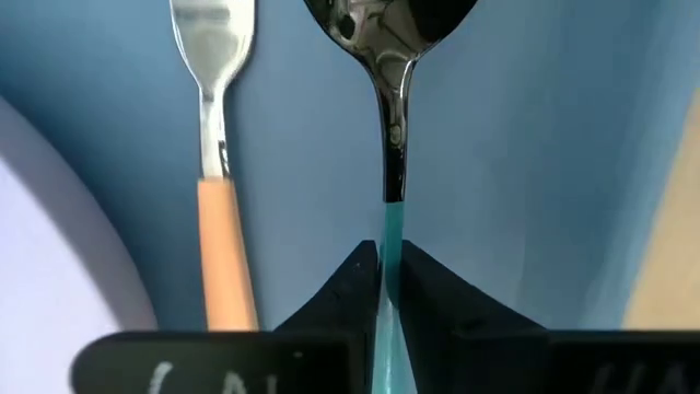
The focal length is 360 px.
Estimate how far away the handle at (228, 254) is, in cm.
11.7
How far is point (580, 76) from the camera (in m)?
0.100
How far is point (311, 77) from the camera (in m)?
0.108
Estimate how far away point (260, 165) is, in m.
0.119
